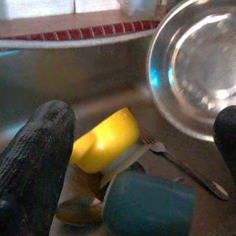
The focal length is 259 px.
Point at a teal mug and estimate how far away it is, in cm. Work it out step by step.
Location: (151, 211)
Edge pixels: (105, 195), (191, 227)
Apparent size = √((191 - 105)² + (227 - 195)²) = 92 px
True size ≈ 9.6 cm
Distance = focal length · true size / apparent size = 259 · 9.6 / 92 = 27.0 cm
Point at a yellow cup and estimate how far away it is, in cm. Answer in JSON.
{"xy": [106, 140], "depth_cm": 32.2}
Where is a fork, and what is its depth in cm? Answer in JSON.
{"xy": [182, 166], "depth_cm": 40.4}
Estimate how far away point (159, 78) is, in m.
0.281
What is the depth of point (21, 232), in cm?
6.0
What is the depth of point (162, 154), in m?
0.421
